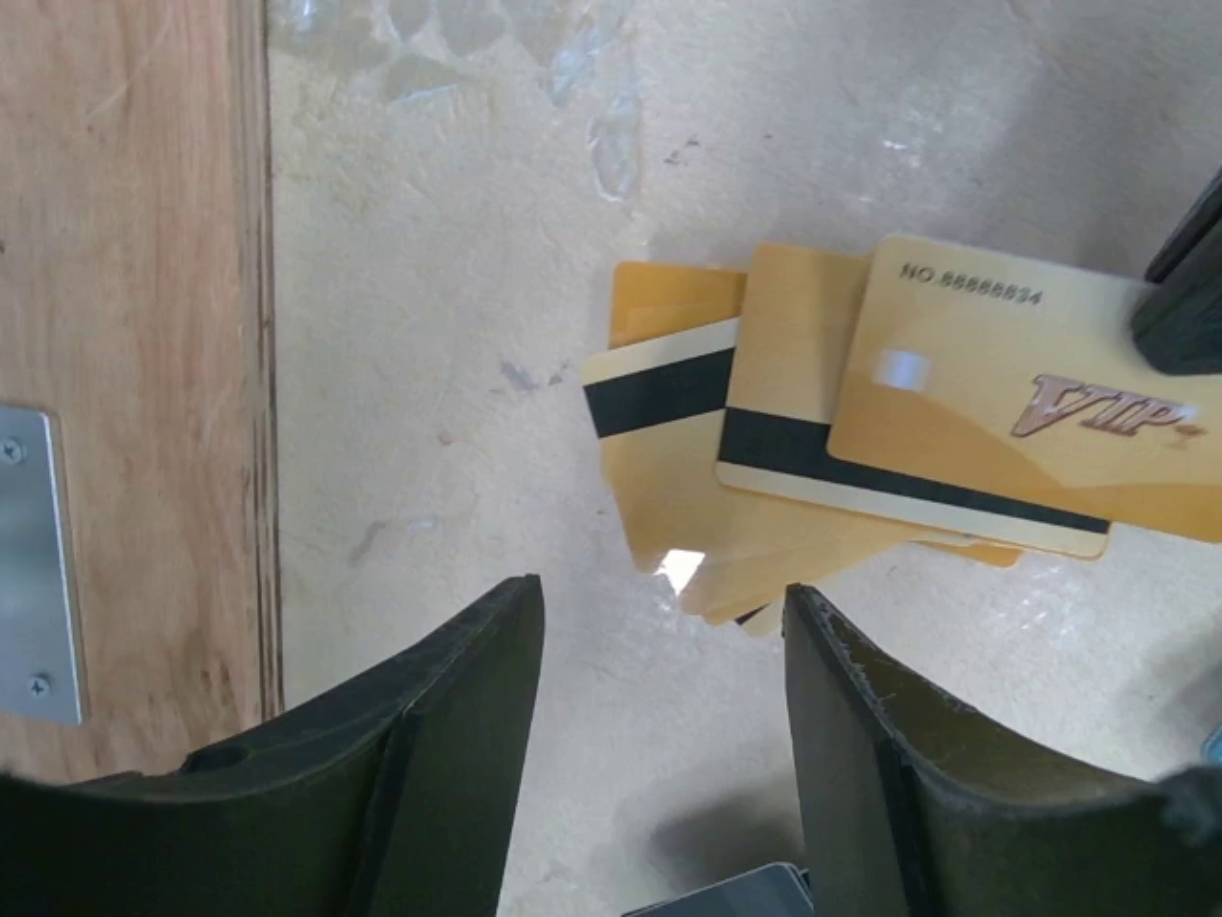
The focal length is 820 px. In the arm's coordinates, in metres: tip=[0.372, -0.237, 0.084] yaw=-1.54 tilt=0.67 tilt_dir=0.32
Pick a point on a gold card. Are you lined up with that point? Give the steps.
Gold card: pixel (1003, 400)
Spot straight below the gripper: (707, 534)
Offset right in the image: about 0.060 m
Offset up in the image: about 0.035 m
Image right, in the arm's axes = (cos(yaw), sin(yaw)) = (cos(-1.54), sin(-1.54)) = (0.031, -1.000)
Image up, in the arm's axes = (-sin(yaw), cos(yaw)) = (1.000, 0.031)
Move = offset right * image right + offset up * image up = 0.060 * (0.031, -1.000) + 0.035 * (1.000, 0.031) = (0.037, -0.059) m
Goal = tip + move = (0.372, -0.237) + (0.037, -0.059) = (0.409, -0.296) m
Length of the move = sqrt(0.037^2 + (-0.059)^2) = 0.070 m
Lined up (within 0.02 m)? 0.070 >= 0.02, so no
